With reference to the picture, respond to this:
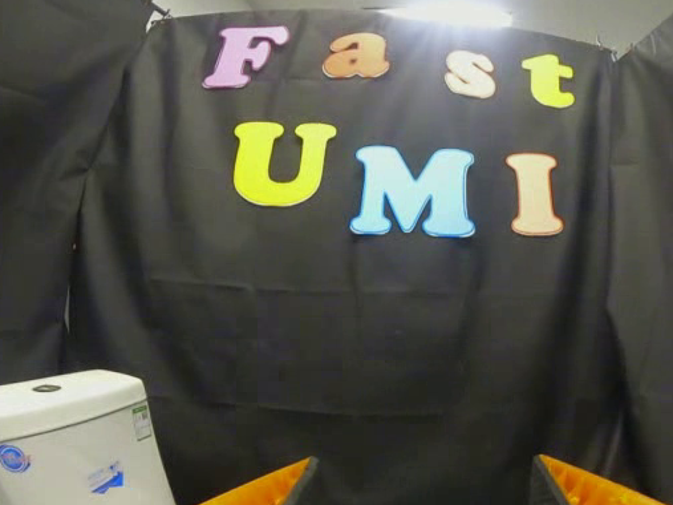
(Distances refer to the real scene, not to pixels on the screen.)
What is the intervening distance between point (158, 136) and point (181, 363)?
0.846m

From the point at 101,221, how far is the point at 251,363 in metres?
0.727

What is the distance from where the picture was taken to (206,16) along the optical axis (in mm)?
1574

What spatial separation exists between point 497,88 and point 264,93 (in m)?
0.825

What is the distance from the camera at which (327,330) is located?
1176 mm

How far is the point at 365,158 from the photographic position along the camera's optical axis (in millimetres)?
1326

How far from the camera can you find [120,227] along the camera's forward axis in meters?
1.280

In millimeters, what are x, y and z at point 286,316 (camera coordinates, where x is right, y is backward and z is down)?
(-144, -1194, 201)

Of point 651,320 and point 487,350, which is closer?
point 651,320

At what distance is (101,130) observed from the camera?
1.380 m

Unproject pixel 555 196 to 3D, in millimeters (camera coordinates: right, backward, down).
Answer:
(688, -1255, -220)

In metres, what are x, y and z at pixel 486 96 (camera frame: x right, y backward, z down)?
(0.498, -1.387, -0.646)

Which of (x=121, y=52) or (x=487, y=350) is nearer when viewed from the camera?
(x=487, y=350)

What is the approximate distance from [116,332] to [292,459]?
0.665 m

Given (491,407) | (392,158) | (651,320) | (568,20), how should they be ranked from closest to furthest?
(651,320) < (491,407) < (392,158) < (568,20)

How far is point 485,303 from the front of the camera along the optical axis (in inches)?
46.59

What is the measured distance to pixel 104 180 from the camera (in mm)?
1323

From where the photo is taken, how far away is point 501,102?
137.4 cm

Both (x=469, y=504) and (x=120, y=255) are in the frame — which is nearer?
(x=469, y=504)

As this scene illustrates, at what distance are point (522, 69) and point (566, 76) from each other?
183 millimetres

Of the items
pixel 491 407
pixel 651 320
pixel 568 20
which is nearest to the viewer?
pixel 651 320

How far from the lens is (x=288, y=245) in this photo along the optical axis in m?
1.257

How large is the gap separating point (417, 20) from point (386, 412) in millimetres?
1621
